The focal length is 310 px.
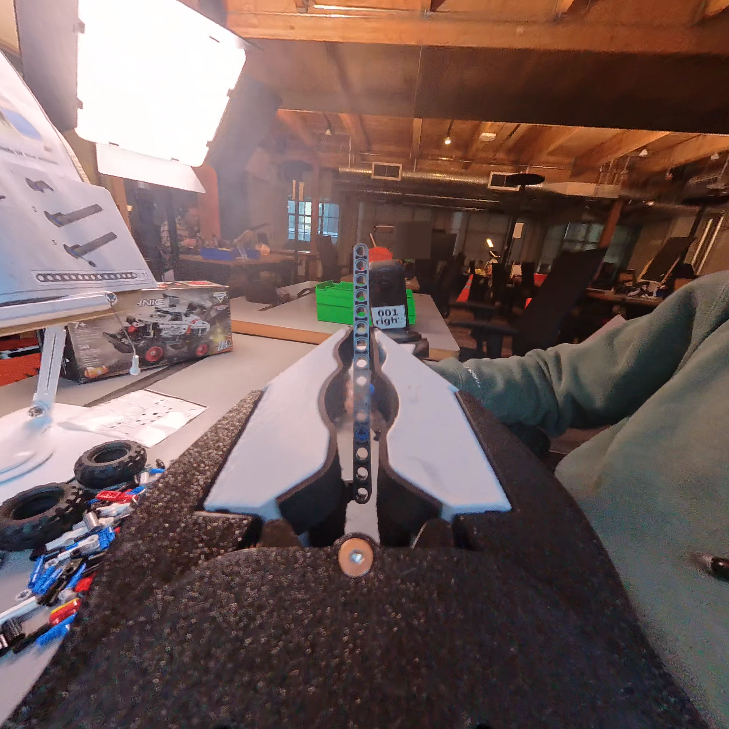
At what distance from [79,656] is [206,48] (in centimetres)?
70.6

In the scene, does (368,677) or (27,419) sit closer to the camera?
(368,677)

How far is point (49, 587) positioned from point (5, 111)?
1.435ft

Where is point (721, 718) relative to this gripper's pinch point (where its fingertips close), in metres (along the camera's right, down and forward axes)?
(0.188, 0.200, 0.008)

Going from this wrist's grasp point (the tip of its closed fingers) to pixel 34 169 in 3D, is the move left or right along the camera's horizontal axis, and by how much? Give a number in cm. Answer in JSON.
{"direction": "left", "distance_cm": 32.7}

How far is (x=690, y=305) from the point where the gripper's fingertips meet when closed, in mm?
393

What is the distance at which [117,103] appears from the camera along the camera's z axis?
19.84 inches

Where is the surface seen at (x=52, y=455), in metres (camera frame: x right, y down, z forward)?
(-0.333, 0.096, 0.326)

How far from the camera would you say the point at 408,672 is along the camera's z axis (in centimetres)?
4.1

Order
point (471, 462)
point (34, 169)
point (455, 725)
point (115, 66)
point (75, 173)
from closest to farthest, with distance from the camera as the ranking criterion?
point (455, 725), point (471, 462), point (34, 169), point (75, 173), point (115, 66)

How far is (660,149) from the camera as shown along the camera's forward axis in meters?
4.955

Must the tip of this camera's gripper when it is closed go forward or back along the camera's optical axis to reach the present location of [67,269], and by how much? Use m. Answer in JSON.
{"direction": "forward", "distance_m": 0.154}

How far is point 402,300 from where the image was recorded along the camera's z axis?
35.4cm

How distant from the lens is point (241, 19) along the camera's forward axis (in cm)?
318.2

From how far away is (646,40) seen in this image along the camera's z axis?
9.235 ft

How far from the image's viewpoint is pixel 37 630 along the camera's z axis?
0.185 meters

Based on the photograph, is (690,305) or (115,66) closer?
(690,305)

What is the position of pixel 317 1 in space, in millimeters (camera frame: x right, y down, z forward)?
(-468, -3627, 3054)

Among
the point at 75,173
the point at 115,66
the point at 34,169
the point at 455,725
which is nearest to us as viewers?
the point at 455,725

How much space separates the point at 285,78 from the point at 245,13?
0.643 meters

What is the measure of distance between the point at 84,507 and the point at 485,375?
0.449m

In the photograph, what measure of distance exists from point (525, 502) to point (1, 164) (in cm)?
46.8

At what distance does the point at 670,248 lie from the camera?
3082 mm

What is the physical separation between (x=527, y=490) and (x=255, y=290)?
1.127m

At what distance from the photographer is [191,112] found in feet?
1.835

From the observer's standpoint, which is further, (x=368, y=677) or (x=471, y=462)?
(x=471, y=462)

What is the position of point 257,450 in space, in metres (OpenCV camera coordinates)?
(-0.027, 0.021, 0.076)
